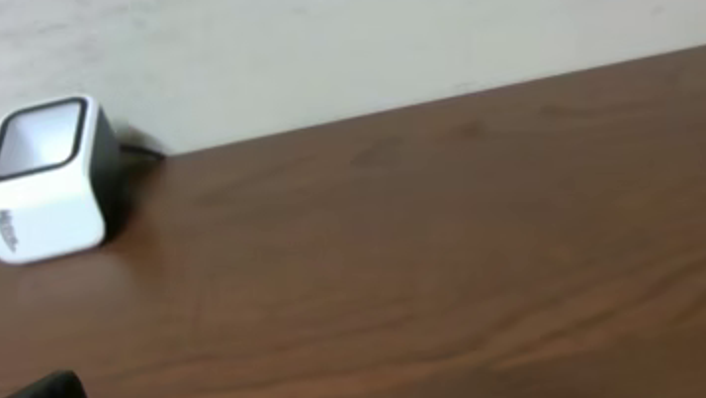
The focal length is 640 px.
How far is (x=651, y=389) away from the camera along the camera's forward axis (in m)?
0.270

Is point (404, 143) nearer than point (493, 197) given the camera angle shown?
No

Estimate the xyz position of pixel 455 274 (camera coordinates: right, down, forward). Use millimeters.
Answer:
(60, 43, 368)

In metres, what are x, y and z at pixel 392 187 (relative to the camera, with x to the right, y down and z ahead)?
(0.030, -0.009, 0.469)

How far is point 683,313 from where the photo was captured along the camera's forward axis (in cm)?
30.1

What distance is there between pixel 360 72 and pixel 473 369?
0.330 meters

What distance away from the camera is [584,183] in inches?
16.44

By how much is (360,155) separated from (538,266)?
20.7 cm

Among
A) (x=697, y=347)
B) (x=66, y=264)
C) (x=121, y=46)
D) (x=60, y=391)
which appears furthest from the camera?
(x=121, y=46)

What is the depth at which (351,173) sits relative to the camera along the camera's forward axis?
501 mm

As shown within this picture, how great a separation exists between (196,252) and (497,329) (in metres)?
0.224

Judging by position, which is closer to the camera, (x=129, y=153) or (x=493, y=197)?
(x=493, y=197)

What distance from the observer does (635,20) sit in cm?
54.6

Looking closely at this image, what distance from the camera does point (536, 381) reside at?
289 millimetres

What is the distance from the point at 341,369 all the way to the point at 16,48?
1.352ft

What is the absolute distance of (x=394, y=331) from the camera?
340mm

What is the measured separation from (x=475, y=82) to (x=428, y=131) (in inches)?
3.17

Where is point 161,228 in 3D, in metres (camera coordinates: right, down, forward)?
(-0.142, 0.022, 0.495)

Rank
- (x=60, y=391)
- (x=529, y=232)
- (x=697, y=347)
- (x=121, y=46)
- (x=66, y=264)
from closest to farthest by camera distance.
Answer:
1. (x=60, y=391)
2. (x=697, y=347)
3. (x=529, y=232)
4. (x=66, y=264)
5. (x=121, y=46)

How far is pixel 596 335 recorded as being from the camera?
0.303 metres

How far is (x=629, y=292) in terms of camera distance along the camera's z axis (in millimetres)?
322

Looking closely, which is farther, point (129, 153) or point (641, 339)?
point (129, 153)

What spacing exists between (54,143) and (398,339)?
316 mm
